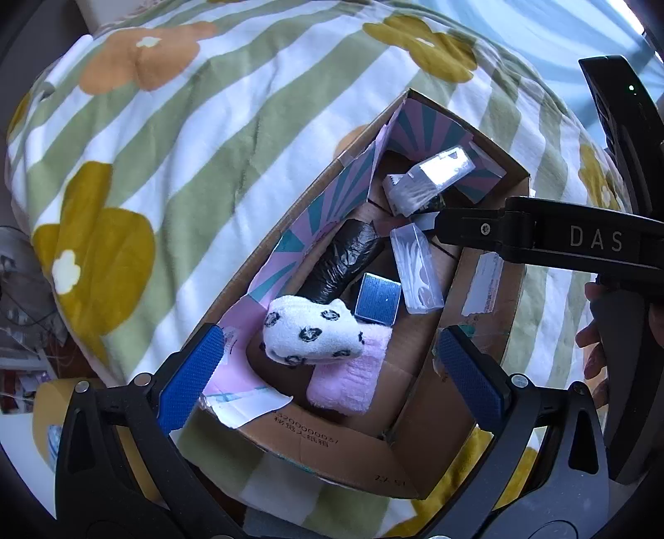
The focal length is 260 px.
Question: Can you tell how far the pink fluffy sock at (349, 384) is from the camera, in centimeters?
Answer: Around 19.9 centimeters.

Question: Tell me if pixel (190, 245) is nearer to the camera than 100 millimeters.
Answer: no

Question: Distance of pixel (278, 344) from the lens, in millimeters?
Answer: That's 180 millimeters.

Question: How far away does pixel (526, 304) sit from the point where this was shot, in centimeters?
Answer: Looks like 30.4 centimeters.

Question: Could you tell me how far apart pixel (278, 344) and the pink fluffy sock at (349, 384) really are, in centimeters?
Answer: It's about 7.0 centimeters.

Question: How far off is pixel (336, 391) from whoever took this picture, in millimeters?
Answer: 197 millimeters from the camera.

